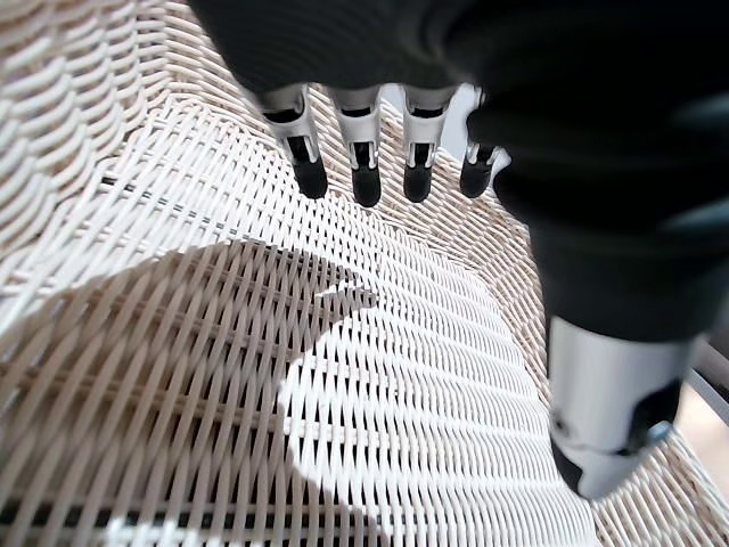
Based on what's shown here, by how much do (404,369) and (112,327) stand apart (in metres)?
0.12

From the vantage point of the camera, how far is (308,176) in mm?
134

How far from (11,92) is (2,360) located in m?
0.07

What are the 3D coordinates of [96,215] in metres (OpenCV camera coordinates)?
(-0.091, -0.026, 0.118)

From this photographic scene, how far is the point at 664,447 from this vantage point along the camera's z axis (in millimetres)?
193

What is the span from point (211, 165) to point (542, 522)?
22.7 centimetres

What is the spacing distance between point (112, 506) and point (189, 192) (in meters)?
0.12

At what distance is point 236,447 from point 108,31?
5.84 inches

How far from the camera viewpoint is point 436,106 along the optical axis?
10.6 cm

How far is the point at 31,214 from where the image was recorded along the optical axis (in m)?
0.10

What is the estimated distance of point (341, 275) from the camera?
18.4 cm

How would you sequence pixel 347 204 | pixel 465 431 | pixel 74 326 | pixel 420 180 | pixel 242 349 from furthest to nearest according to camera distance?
pixel 347 204 > pixel 465 431 > pixel 420 180 > pixel 242 349 > pixel 74 326

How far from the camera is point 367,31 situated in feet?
0.20

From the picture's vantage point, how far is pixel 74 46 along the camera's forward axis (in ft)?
0.35

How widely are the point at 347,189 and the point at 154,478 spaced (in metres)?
0.20

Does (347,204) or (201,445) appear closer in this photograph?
(201,445)

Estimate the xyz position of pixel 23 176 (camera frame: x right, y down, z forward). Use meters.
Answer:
(-0.093, -0.032, 0.095)

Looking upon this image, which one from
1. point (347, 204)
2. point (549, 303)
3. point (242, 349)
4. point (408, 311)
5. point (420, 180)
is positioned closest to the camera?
point (549, 303)

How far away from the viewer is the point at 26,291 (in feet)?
0.30

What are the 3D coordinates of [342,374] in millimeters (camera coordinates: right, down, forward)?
(-12, 32, 143)

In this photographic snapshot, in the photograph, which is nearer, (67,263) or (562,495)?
(67,263)

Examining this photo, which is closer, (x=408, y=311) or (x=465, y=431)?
(x=465, y=431)

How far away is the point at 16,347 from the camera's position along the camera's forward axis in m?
0.08
